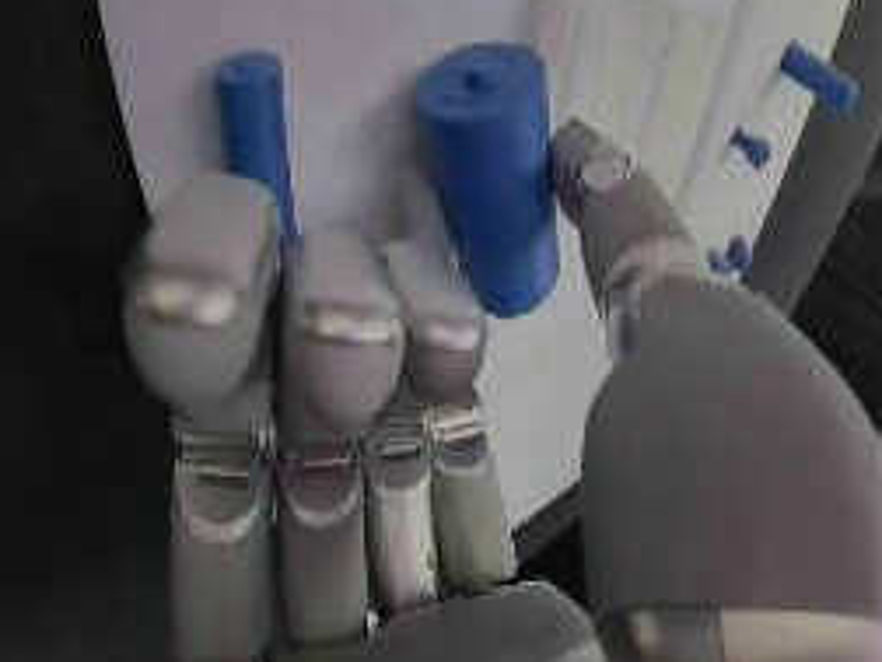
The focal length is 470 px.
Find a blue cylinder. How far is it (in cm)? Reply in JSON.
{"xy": [484, 117], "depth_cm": 10.3}
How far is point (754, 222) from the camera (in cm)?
33.0
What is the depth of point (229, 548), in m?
0.071
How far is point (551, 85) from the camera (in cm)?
14.0
